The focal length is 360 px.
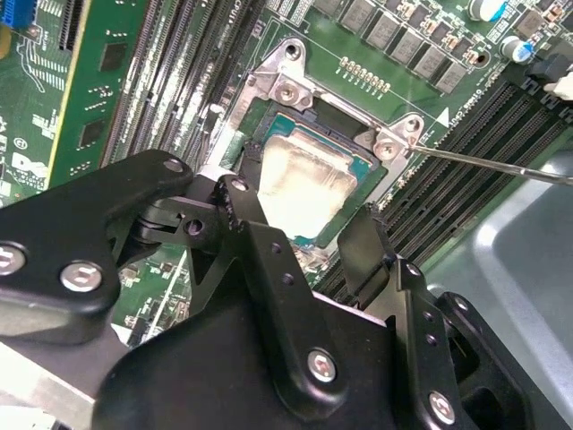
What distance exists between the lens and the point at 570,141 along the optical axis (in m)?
0.145

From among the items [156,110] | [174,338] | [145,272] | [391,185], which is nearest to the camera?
[174,338]

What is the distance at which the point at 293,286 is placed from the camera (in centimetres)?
7.7

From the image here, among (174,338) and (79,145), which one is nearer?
(174,338)

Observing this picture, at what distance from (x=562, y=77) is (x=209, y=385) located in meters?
0.144

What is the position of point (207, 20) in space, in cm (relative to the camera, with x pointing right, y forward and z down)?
(-2.6, 12.0, -6.6)

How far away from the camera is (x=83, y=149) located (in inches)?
5.05

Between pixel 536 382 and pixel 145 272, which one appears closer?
pixel 536 382

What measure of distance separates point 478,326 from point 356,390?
0.186ft

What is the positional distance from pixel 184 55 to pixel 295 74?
0.040 meters

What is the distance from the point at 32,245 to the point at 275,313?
44 millimetres

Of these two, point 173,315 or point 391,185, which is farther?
point 173,315

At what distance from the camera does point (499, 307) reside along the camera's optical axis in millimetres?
149

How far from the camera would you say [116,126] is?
0.459 ft

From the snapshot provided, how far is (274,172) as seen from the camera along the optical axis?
147 mm

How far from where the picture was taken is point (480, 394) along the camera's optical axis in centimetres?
9.2

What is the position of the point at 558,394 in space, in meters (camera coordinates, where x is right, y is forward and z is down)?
(0.091, 0.118, 0.061)

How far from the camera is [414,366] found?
0.074 m

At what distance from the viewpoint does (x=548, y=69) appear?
11.4 cm

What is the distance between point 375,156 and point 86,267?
0.116m

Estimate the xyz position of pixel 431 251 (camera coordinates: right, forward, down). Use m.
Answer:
(0.075, 0.181, 0.019)

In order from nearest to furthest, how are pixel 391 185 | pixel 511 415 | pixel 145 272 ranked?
pixel 511 415 < pixel 391 185 < pixel 145 272

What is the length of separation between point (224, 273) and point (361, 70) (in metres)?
0.089
